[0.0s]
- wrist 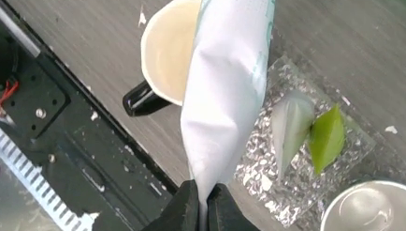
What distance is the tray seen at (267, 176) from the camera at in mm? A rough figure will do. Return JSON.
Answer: {"estimate_mm": 323}
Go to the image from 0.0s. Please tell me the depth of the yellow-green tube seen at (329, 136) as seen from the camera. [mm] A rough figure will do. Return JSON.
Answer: {"estimate_mm": 251}
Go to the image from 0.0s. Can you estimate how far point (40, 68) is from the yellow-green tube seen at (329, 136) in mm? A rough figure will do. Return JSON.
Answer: {"estimate_mm": 352}
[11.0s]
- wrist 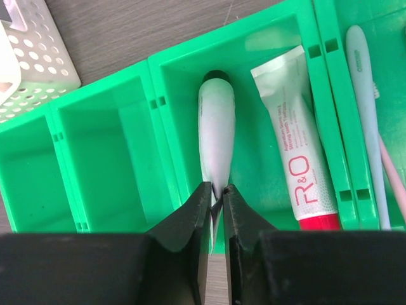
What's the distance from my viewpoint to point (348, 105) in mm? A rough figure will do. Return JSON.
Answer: {"estimate_mm": 153}
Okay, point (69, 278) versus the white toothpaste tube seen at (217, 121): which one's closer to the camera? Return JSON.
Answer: {"estimate": "point (69, 278)"}
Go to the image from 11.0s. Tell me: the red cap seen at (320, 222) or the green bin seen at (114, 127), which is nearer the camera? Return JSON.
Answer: {"estimate": "red cap"}
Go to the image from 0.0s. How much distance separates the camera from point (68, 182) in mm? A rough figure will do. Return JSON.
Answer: {"estimate_mm": 461}
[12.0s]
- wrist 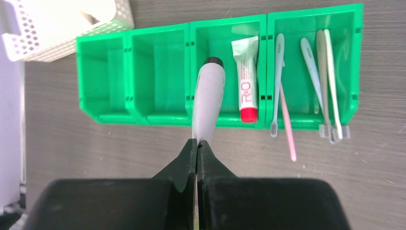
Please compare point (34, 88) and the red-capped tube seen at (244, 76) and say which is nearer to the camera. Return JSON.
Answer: {"estimate": "red-capped tube seen at (244, 76)"}
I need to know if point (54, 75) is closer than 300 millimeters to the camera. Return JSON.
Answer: {"estimate": false}
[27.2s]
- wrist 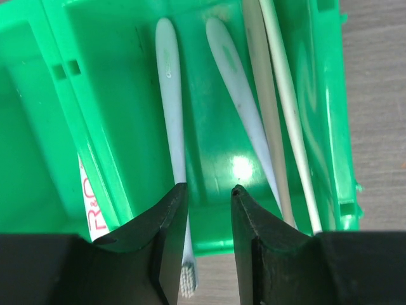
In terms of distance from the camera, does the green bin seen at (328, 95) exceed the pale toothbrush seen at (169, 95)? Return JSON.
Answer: {"estimate": false}
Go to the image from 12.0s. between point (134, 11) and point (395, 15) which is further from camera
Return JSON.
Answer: {"estimate": "point (134, 11)"}
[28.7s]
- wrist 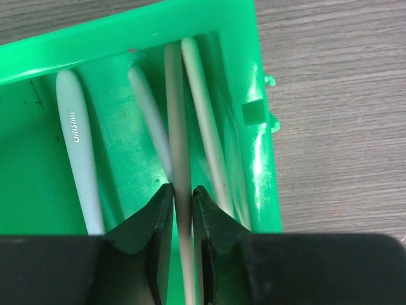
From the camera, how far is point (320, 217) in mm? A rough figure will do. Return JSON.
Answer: {"estimate_mm": 192}
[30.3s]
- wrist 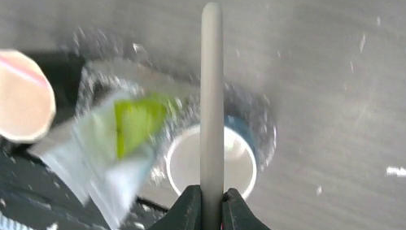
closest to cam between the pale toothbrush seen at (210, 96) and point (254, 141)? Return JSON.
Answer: {"estimate": "pale toothbrush seen at (210, 96)"}
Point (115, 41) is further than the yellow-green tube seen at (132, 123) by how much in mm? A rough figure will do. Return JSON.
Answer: {"estimate_mm": 131}
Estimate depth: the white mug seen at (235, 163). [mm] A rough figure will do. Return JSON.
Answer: {"estimate_mm": 318}
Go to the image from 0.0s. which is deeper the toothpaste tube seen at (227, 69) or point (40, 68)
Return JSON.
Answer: {"estimate": "point (40, 68)"}
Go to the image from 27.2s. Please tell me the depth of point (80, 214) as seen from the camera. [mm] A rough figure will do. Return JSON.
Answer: {"estimate_mm": 255}
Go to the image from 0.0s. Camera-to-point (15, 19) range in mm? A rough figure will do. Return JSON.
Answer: {"estimate_mm": 493}
